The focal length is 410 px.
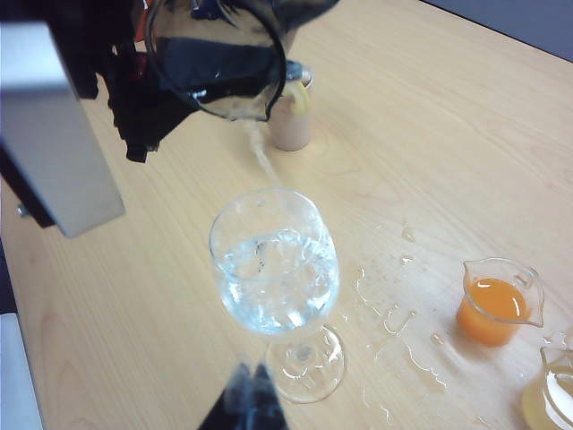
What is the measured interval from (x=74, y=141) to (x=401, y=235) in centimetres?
38.5

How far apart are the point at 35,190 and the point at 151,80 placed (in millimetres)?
105

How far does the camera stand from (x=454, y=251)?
0.43m

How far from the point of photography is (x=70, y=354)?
0.41m

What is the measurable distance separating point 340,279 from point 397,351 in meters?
0.09

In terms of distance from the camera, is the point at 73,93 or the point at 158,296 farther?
the point at 158,296

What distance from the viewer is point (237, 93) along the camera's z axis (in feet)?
0.61

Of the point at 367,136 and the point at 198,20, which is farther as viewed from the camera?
the point at 367,136

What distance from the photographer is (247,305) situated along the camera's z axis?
241mm

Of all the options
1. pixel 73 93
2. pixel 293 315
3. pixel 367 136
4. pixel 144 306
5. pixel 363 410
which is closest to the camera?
pixel 73 93

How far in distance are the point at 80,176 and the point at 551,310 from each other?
1.345 ft

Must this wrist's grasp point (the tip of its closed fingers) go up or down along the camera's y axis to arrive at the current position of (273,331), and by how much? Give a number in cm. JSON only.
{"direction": "down", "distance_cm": 3.4}

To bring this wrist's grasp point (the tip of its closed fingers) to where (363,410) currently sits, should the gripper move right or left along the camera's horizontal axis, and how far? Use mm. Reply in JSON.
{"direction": "right", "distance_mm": 70}

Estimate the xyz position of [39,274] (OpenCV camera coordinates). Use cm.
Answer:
(-29.5, 7.1, 48.0)

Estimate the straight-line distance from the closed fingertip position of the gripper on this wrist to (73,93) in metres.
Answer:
0.09

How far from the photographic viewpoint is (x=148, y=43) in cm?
16.9

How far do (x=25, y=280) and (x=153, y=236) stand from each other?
0.15 m

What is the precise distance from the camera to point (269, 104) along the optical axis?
7.14 inches

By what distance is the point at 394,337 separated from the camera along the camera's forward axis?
1.248ft

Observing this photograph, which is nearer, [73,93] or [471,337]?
[73,93]

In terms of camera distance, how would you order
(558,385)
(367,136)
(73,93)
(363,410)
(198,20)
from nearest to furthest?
(73,93)
(198,20)
(558,385)
(363,410)
(367,136)

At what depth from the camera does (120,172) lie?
57.6 cm

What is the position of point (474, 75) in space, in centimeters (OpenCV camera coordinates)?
(27.5, -20.7, 61.5)

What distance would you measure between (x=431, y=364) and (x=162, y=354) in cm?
25.3

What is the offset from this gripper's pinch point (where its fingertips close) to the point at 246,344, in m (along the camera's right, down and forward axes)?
(-0.035, 0.089, 0.298)

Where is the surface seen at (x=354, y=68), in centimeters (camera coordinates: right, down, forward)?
(10.3, -23.7, 66.7)

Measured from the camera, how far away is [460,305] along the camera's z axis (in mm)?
371
